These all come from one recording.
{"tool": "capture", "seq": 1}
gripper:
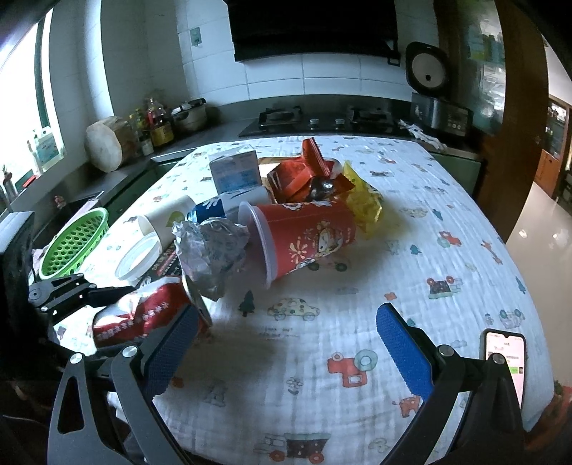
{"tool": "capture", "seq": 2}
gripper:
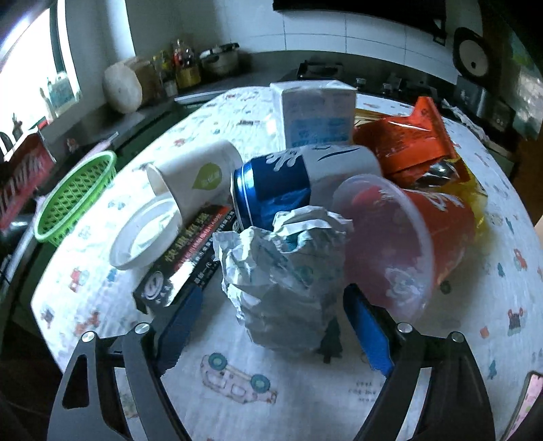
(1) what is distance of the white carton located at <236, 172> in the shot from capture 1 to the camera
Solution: 27.2 centimetres
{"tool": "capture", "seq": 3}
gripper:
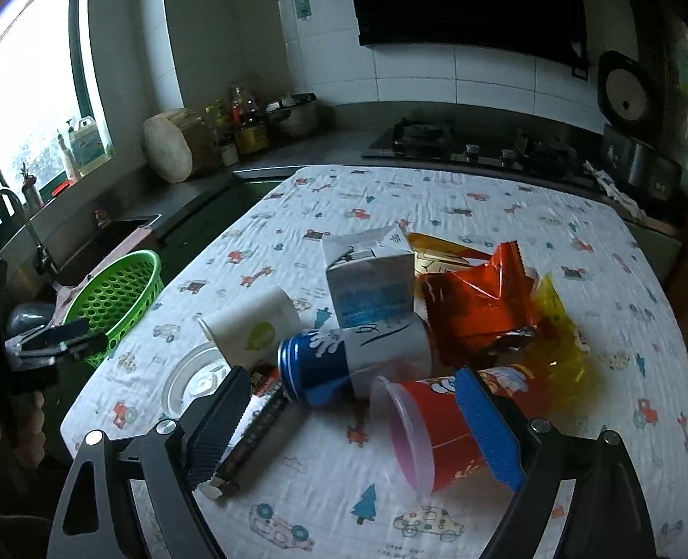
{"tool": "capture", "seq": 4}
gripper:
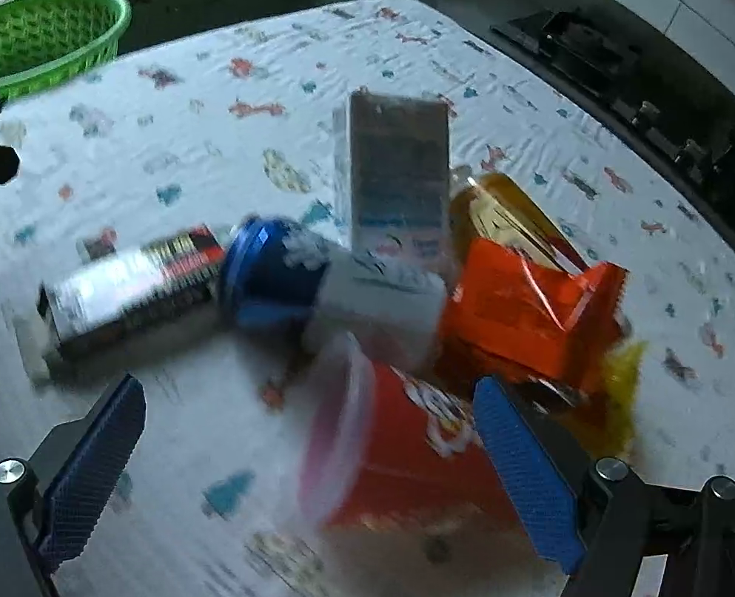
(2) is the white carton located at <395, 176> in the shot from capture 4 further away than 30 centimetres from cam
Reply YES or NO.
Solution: NO
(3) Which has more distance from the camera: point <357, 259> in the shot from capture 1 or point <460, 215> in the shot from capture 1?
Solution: point <460, 215> in the shot from capture 1
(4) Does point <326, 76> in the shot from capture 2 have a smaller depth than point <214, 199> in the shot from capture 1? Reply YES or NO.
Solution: NO
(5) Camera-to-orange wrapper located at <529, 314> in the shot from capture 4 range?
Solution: 21.1 centimetres
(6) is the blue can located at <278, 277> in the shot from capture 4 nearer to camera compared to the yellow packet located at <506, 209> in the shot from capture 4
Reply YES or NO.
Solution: YES
